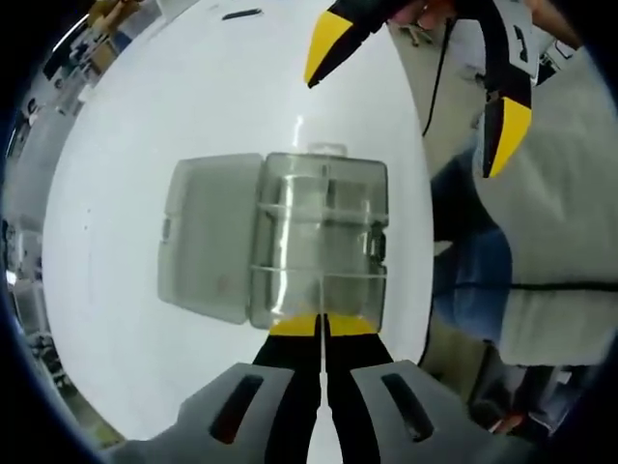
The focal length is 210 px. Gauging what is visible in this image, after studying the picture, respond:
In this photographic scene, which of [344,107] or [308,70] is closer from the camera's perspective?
[308,70]

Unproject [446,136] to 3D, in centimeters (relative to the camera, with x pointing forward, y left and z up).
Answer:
(112.8, -88.8, 60.9)

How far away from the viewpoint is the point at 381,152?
0.790 ft

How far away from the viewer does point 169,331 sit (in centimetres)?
18.9

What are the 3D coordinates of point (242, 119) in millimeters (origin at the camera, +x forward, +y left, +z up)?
(241, 104, 144)

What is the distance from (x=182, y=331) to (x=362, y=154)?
1.047 ft

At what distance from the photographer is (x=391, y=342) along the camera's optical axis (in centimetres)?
20.1

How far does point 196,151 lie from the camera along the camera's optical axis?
9.10 inches

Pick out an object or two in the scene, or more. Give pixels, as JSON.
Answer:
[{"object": "clear plastic organiser box", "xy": [362, 208]}, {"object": "white table", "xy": [126, 319]}]

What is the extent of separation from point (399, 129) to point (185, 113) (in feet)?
1.08

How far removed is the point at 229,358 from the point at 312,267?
153 mm

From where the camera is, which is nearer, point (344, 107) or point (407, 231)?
point (407, 231)

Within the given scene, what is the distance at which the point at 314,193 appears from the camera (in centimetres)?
22.5

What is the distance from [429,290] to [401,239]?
7.5cm

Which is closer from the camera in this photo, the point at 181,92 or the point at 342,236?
the point at 342,236

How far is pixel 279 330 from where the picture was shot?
0.282ft

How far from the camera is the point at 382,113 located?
9.95 inches

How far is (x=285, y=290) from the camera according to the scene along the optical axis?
207mm
